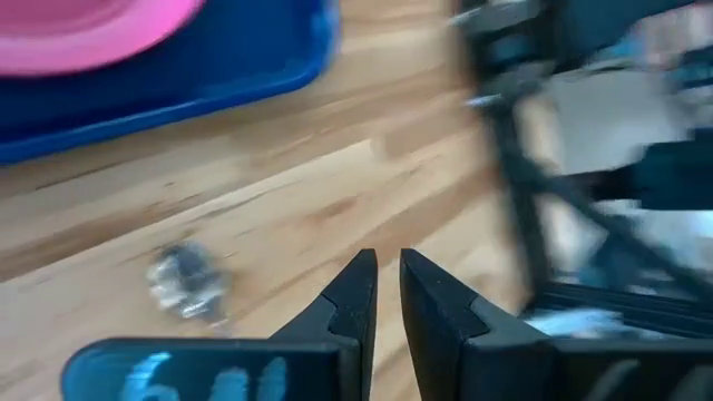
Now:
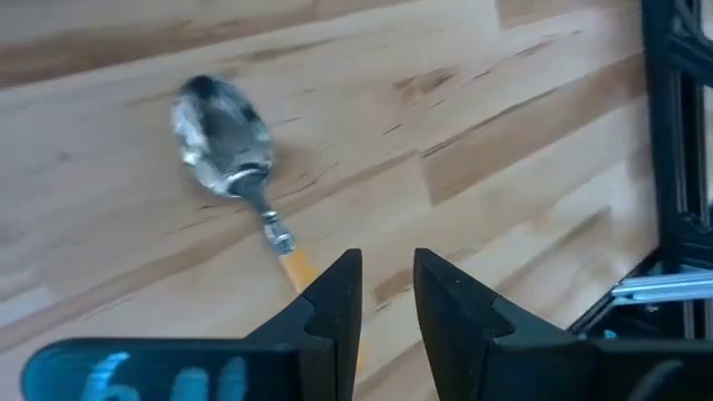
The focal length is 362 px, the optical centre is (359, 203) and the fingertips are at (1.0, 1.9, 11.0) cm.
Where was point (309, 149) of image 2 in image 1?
[249, 272]
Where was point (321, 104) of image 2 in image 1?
[255, 239]
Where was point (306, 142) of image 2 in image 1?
[246, 267]
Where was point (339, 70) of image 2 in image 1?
[266, 214]
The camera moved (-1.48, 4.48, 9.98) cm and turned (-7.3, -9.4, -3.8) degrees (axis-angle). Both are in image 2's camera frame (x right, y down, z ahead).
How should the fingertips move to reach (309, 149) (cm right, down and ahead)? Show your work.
Match in image 1: (249, 272)
Lens distortion: small
With the camera's turn undone = (249, 272) rotated by (7.3, 9.4, 3.8) degrees = (310, 218)
Parallax in y = 218 − 149 = 69 px
Pixels from centre = 218 − 203 = 15 px
Depth = (focal length × move down − pixels from centre × move ahead) ÷ parallax = (362 × 4.48 − 15 × 9.98) ÷ 69 = (1621.76 − 149.7) ÷ 69 = 1472.06 ÷ 69 = 21.3 cm
Right of the camera = (x − centre x) × depth ÷ focal length = (309 − 359) × 21.3 ÷ 362 = -2.9 cm
Down from the camera = (y − centre y) × depth ÷ focal length = (149 − 203) × 21.3 ÷ 362 = -3.2 cm
Offset = (right, down, depth) − fingertips = (-2.9, -3.2, 21.3) − (1.0, 1.9, 11.0) = (-3.9, -5.1, 10.3) cm
Between the fingers? no
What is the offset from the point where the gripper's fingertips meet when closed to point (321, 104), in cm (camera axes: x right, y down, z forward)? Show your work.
Match in image 1: (255, 239)
Lens distortion: small
With the camera's turn undone = (255, 239) rotated by (7.3, 9.4, 3.8) degrees = (317, 187)
Parallax in y = 187 − 104 = 83 px
Pixels from centre = 187 − 203 = -16 px
Depth = (focal length × move down − pixels from centre × move ahead) ÷ parallax = (362 × 4.48 − (-16) × 9.98) ÷ 83 = (1621.76 − (-159.68)) ÷ 83 = 1781.44 ÷ 83 = 21.5 cm
Right of the camera = (x − centre x) × depth ÷ focal length = (321 − 359) × 21.5 ÷ 362 = -2.3 cm
Down from the camera = (y − centre y) × depth ÷ focal length = (104 − 203) × 21.5 ÷ 362 = -5.9 cm
Offset = (right, down, depth) − fingertips = (-2.3, -5.9, 21.5) − (1.0, 1.9, 11.0) = (-3.3, -7.8, 10.5) cm
Between the fingers? no
